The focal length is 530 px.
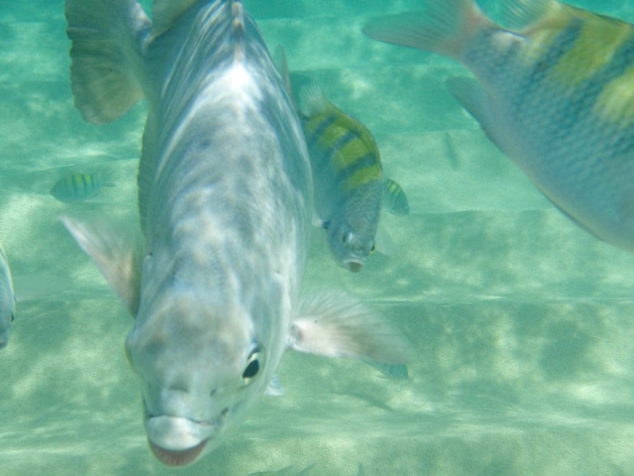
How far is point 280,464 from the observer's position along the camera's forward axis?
3658mm

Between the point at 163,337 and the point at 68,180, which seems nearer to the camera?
the point at 163,337

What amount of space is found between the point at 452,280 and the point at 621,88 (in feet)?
20.1

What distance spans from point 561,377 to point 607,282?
324 centimetres

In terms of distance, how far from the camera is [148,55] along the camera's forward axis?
238cm

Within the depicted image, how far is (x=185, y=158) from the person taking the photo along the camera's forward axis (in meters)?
1.58

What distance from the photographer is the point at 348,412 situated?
15.7 ft

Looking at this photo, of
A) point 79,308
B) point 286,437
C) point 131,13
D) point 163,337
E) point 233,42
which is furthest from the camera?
point 79,308

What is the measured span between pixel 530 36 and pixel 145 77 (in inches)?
66.4

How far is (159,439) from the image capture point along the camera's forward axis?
1142 millimetres

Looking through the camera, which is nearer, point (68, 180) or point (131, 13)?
point (131, 13)

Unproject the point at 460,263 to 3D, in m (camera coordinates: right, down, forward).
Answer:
(2.15, 0.38, 7.96)

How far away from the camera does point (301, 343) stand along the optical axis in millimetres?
1593

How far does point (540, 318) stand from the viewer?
5.85 m

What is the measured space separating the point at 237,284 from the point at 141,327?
0.24 metres

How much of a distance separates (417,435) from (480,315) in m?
2.22

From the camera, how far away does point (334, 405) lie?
16.4 feet

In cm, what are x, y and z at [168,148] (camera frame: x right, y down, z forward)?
(-50, -30, 176)

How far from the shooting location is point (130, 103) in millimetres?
2879

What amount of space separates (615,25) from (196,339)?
1.75 metres

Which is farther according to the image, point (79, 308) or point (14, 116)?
point (14, 116)

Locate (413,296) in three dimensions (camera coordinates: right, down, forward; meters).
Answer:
(1.28, 0.78, 7.01)

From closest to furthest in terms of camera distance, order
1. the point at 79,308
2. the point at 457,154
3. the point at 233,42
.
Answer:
1. the point at 233,42
2. the point at 79,308
3. the point at 457,154
